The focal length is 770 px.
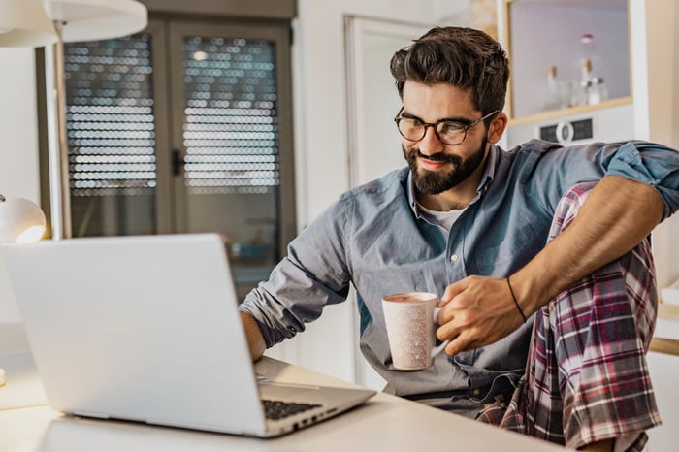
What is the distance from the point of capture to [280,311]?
4.68ft

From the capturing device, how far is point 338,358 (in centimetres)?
366

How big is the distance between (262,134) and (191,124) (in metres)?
0.36

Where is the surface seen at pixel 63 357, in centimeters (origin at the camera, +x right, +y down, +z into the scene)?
(-33, 16, 94)

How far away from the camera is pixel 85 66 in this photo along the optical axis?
3.65m

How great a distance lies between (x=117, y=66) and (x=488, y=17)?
175 centimetres

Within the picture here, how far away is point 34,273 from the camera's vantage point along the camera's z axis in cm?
90

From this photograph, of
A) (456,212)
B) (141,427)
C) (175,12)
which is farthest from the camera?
(175,12)

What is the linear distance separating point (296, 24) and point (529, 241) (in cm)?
263

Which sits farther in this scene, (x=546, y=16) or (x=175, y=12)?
(x=175, y=12)

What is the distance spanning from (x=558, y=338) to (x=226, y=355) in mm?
545

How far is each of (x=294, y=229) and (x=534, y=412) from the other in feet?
9.00

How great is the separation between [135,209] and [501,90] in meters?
2.48

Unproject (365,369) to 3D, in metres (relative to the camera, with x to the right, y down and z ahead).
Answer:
(0.12, 0.68, 3.67)

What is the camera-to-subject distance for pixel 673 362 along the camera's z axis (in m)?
1.94

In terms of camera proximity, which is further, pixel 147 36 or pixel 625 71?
pixel 147 36

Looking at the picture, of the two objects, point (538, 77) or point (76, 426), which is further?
point (538, 77)

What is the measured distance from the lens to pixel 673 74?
6.89ft

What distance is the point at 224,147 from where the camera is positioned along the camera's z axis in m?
3.82

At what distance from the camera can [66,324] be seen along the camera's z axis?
90cm

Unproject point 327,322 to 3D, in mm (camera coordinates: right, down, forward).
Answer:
(-57, 456, 3656)

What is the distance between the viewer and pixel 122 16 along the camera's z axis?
2309mm

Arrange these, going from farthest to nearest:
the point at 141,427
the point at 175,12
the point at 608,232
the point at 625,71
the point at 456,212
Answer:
the point at 175,12
the point at 625,71
the point at 456,212
the point at 608,232
the point at 141,427
